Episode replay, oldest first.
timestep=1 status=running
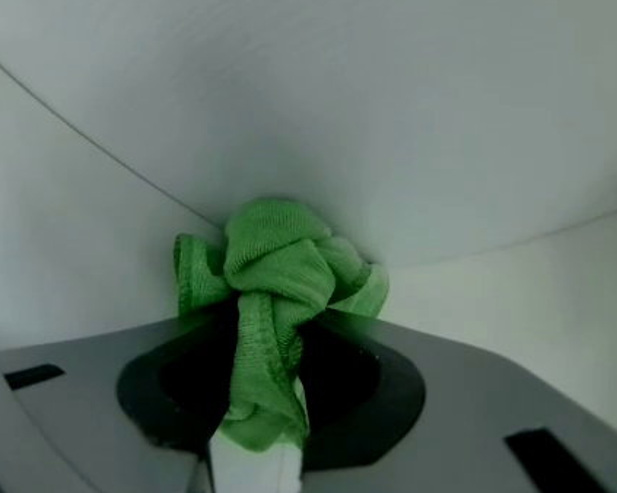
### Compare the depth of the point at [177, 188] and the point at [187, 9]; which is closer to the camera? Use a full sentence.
Of the point at [177, 188] and the point at [187, 9], the one in front from the camera's view is the point at [187, 9].

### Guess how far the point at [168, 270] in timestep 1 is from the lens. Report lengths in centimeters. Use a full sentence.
From where the picture was taken, the point at [168, 270] in timestep 1 is about 8.0 cm away.

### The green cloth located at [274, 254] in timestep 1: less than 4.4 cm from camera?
no

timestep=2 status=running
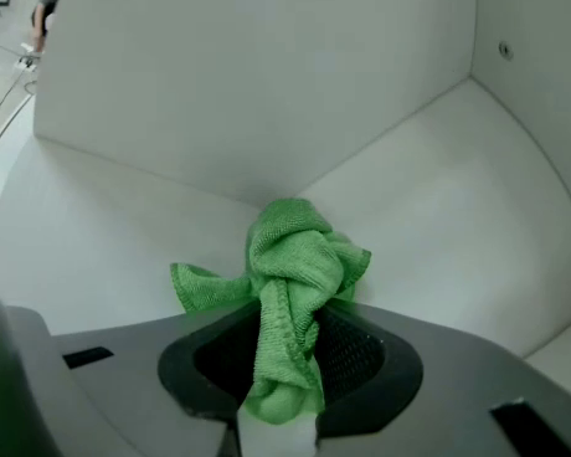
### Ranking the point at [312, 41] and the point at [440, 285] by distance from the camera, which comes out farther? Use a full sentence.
For the point at [312, 41] versus the point at [440, 285], the deeper object is the point at [440, 285].

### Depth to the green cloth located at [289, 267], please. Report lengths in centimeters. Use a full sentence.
Relative to the camera, the green cloth located at [289, 267] sits at a depth of 9.6 cm.

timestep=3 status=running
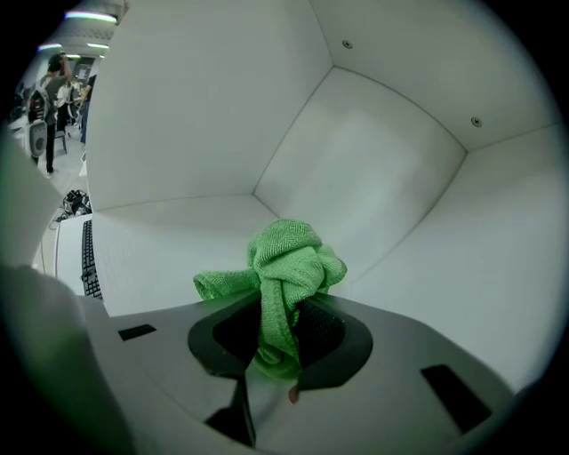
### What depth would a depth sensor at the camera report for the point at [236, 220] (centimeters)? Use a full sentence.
The point at [236, 220] lies at roughly 17.7 cm from the camera.

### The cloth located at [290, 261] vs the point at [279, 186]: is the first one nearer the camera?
yes

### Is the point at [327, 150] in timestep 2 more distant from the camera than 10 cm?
yes

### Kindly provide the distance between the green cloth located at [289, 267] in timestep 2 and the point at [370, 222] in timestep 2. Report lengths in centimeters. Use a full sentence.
The actual distance between the green cloth located at [289, 267] in timestep 2 and the point at [370, 222] in timestep 2 is close to 11.6 cm.

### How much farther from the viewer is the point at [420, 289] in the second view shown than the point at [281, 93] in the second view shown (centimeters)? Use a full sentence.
From the camera, the point at [420, 289] in the second view shown is more distant than the point at [281, 93] in the second view shown by 3.9 cm.

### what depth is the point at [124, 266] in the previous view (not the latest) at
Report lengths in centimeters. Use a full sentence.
As far as I can tell, the point at [124, 266] in the previous view (not the latest) is 9.0 cm from the camera.

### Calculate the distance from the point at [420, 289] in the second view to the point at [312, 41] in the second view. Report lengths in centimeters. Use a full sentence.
The distance from the point at [420, 289] in the second view to the point at [312, 41] in the second view is 20.7 cm.

